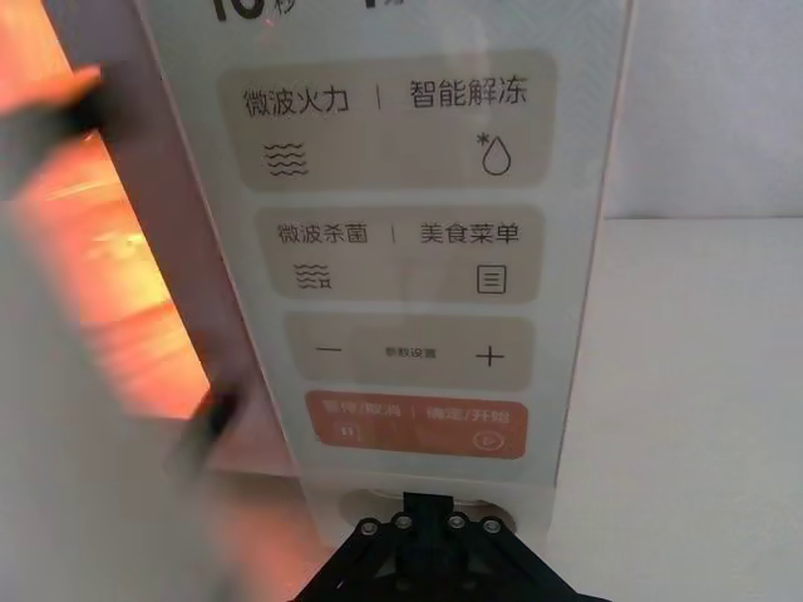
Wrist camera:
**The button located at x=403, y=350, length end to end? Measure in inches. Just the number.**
2.3

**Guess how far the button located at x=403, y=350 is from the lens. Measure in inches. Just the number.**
4.7

